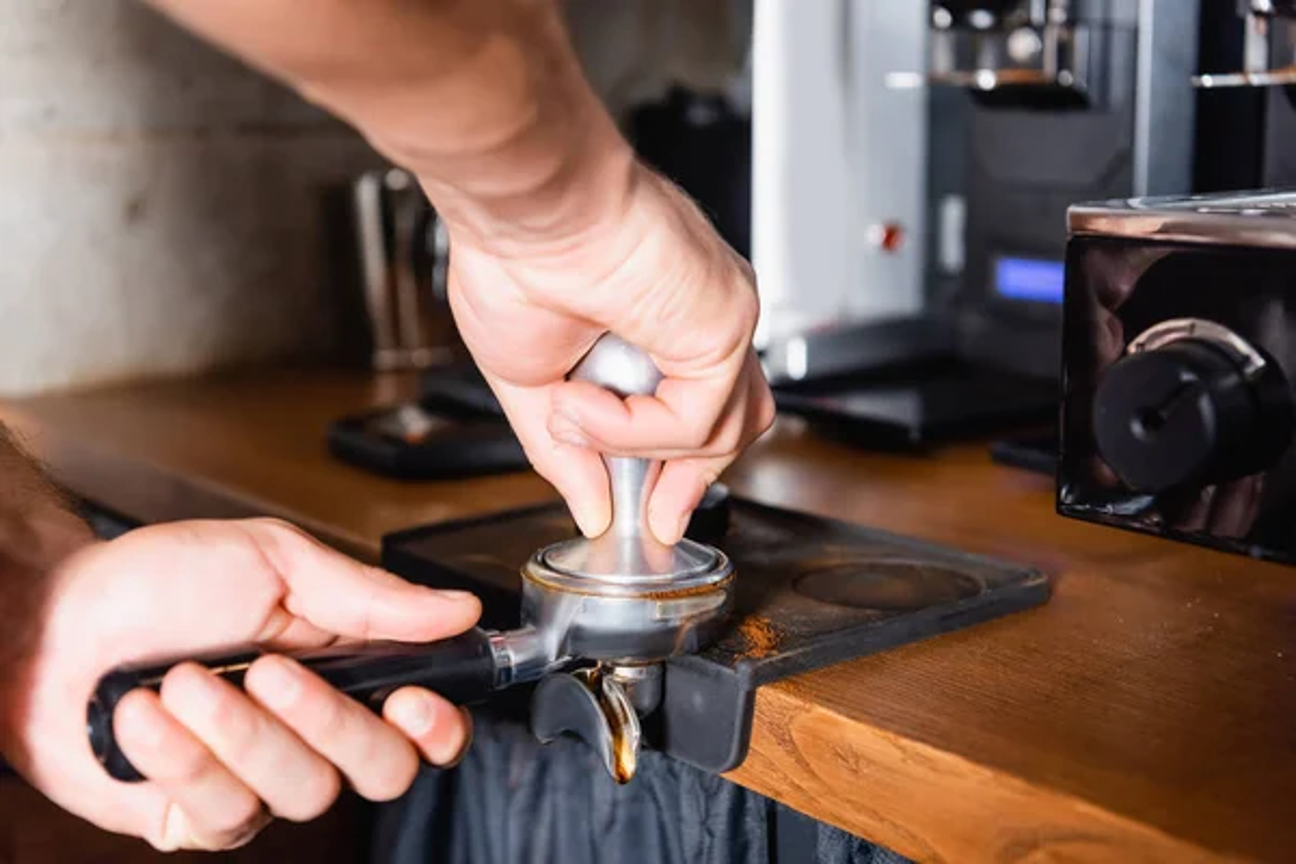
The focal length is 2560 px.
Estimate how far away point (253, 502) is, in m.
1.039
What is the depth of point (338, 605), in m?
0.759
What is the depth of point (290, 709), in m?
0.681
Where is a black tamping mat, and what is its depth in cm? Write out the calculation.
Location: (772, 605)
Opposite edges: (383, 560), (1044, 599)
Apparent size = sqrt((1044 - 383)^2 + (599 - 560)^2) = 662 px
Actual size ≈ 21.4 cm
Distance = focal length * actual size / apparent size = 2560 * 21.4 / 662 = 82.8 cm
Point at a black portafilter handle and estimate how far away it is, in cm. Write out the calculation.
Location: (329, 664)
Opposite edges: (87, 711), (493, 655)
Apparent size = sqrt((493 - 87)^2 + (711 - 655)^2) = 410 px
Actual size ≈ 11.2 cm
Distance = focal length * actual size / apparent size = 2560 * 11.2 / 410 = 69.9 cm
